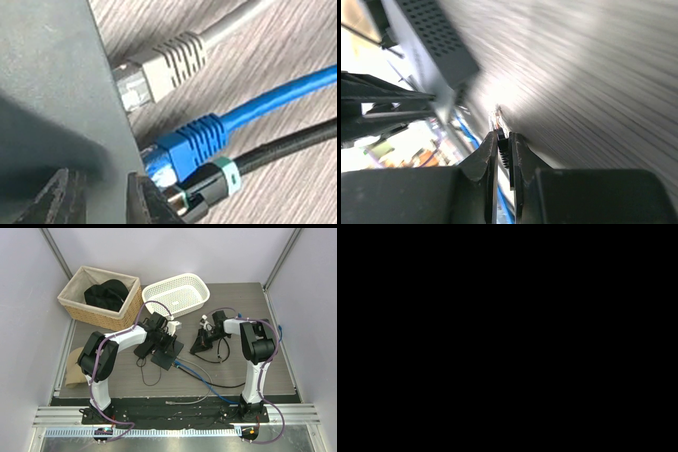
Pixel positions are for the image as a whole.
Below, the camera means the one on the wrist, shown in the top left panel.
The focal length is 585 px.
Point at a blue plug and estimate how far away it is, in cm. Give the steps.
Location: (187, 146)
Edges: (174, 130), (198, 166)
Size in the image = √((198 - 174)² + (166 - 130)²) = 43 px
Physical size ≈ 1.3 cm
Distance = focal length · physical size / size in the image = 585 · 1.3 / 43 = 17.7 cm
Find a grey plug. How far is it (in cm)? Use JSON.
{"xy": [162, 67], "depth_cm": 16.6}
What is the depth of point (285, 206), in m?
0.23
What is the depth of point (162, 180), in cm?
17.7
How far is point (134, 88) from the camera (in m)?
0.16
